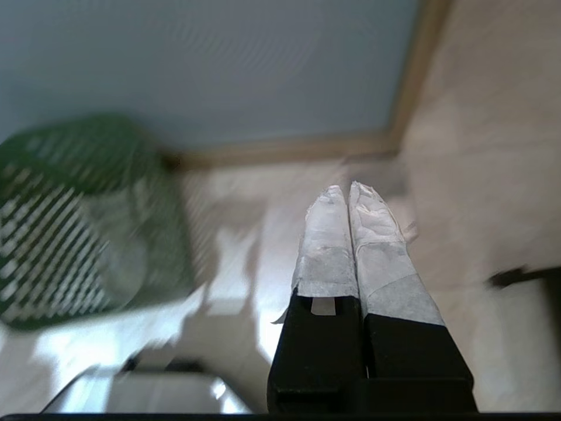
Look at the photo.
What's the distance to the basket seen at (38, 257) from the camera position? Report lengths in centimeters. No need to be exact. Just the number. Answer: 78
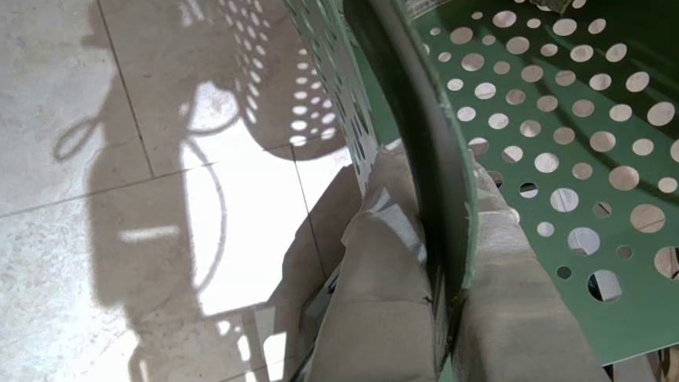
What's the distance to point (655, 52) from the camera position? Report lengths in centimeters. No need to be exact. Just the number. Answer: 28
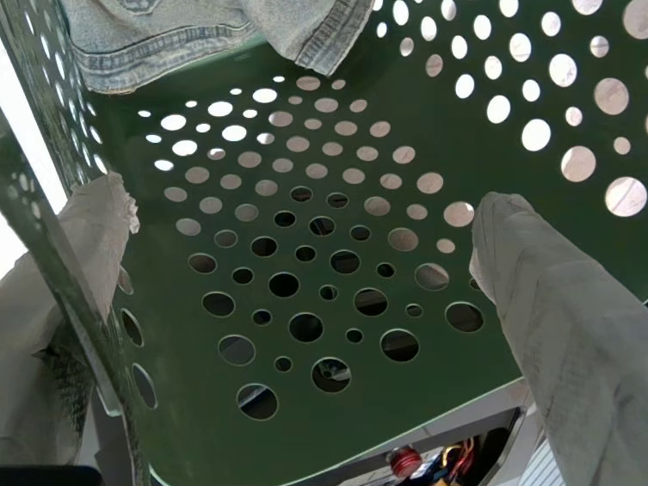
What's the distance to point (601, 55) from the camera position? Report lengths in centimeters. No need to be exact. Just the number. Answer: 29
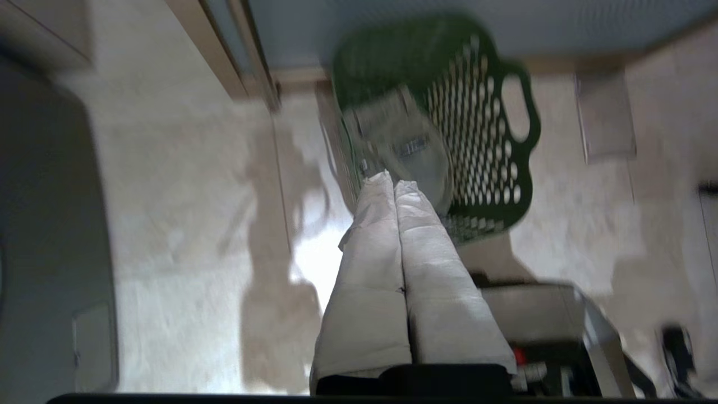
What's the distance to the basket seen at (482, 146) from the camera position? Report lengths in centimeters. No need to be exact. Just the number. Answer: 69
